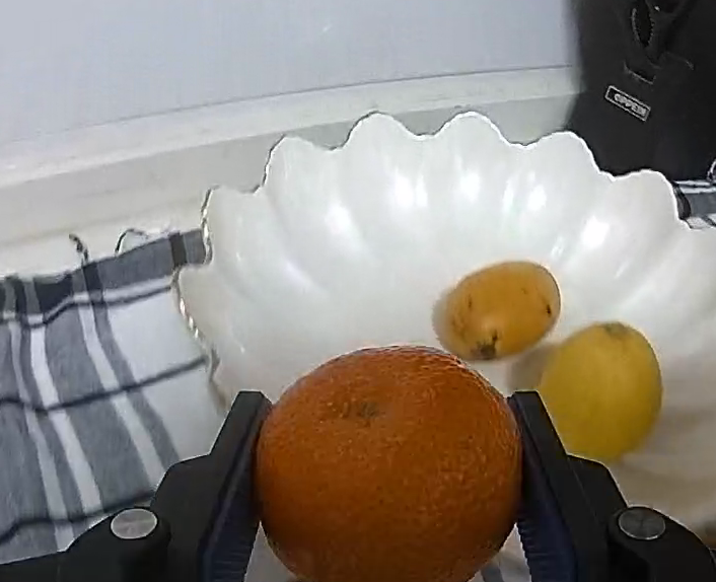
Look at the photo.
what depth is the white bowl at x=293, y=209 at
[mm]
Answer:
~330 mm
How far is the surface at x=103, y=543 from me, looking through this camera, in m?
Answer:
~0.071 m
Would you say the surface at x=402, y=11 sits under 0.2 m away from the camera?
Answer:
no
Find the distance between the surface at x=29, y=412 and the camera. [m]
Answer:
~0.261 m
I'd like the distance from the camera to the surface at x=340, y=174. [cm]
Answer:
~34.8 cm
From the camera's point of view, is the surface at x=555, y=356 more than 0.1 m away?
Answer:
yes
